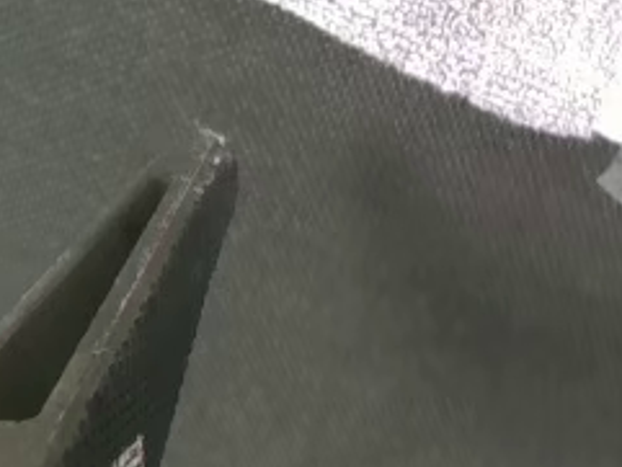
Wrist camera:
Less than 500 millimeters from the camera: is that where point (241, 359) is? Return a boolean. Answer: True
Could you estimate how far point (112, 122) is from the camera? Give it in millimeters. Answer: 177
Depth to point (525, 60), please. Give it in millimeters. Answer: 149
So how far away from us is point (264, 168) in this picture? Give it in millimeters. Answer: 174
